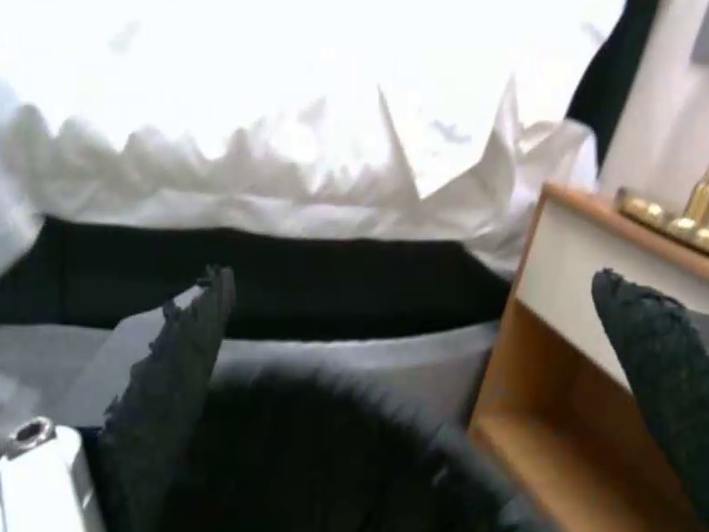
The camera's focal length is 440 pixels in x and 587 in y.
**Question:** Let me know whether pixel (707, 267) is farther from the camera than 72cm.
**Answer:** No

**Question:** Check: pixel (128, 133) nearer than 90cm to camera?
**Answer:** Yes

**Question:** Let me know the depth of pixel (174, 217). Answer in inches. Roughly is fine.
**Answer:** 20in

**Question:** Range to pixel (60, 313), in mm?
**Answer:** 515mm

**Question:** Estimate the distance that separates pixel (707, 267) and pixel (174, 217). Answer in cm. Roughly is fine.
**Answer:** 65cm

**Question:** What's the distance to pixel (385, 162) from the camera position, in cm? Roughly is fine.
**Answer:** 59cm

